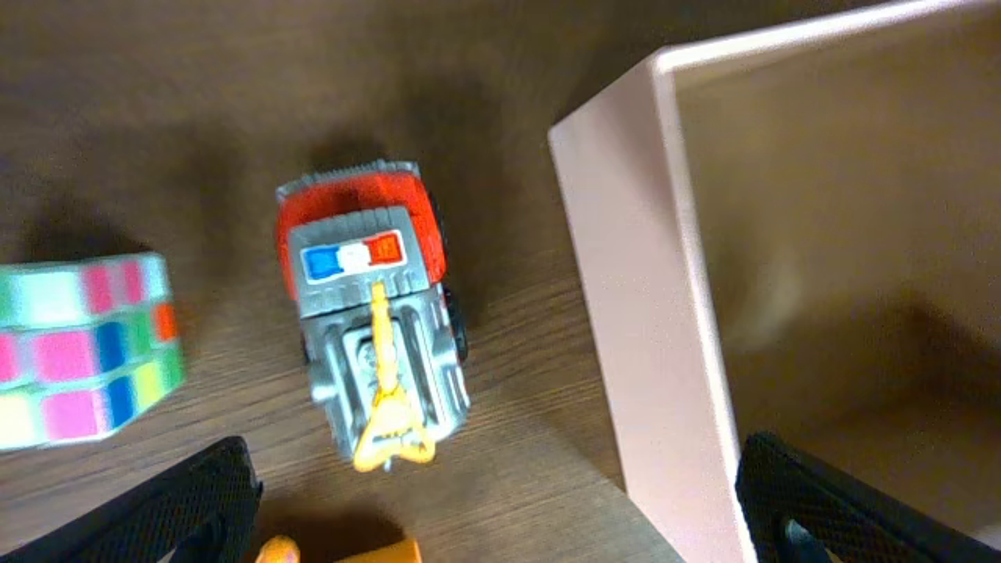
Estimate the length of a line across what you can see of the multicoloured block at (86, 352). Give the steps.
Real span ≈ 5.5 cm
Opposite edges: (78, 262), (94, 438)
Span in the image = √((94 − 78)² + (438 − 262)²) = 177 px
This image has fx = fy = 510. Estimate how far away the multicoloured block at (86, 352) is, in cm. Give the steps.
Distance from the camera = focal length × real span / span in the image = 510 × 5.5 / 177 = 15.8 cm
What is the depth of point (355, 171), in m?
0.18
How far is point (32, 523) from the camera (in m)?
0.21
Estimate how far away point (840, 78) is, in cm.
25.4
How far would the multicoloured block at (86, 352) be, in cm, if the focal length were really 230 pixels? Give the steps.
Distance from the camera = focal length × real span / span in the image = 230 × 5.5 / 177 = 7.1 cm
